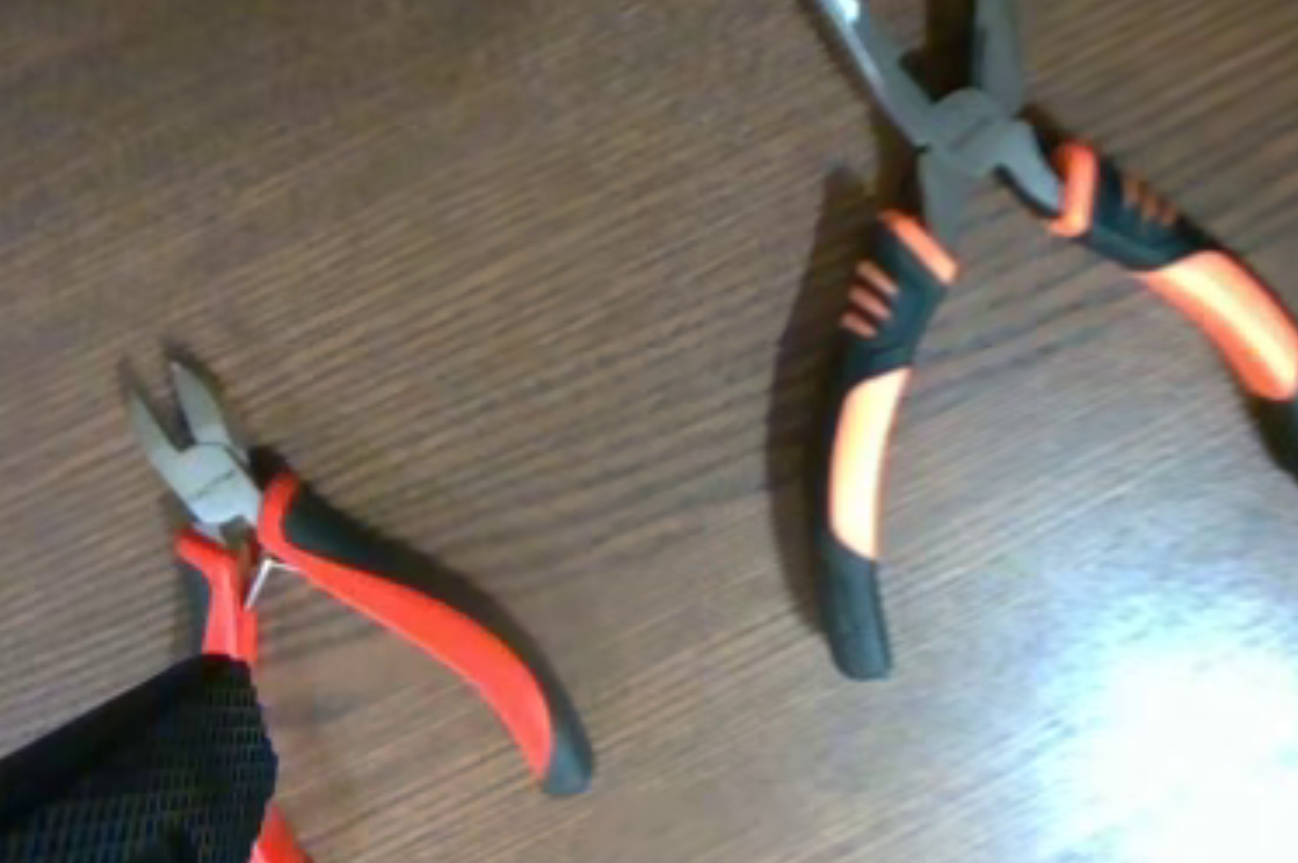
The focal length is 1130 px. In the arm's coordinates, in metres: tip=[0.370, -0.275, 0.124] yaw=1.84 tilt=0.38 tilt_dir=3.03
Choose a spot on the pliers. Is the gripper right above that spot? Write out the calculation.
Pliers: at (965, 130)
Where the gripper would land: (710, 426)
Error right in the image ≈ 0.047 m
Error up in the image ≈ 0.058 m
Image right, in the arm's axes = (cos(yaw), sin(yaw)) = (cos(1.84), sin(1.84)) = (-0.266, 0.964)
Image up, in the arm's axes = (-sin(yaw), cos(yaw)) = (-0.964, -0.266)
Move = error right · image right + error up · image up = 0.047 · (-0.266, 0.964) + 0.058 · (-0.964, -0.266) = (-0.068, 0.030) m
New position = tip + move = (0.370, -0.275) + (-0.068, 0.030) = (0.302, -0.245) m
Distance to move = √((-0.068)² + 0.030²) = 0.074 m
Lined up (within 0.02 m)? 0.074 ≥ 0.02, so no
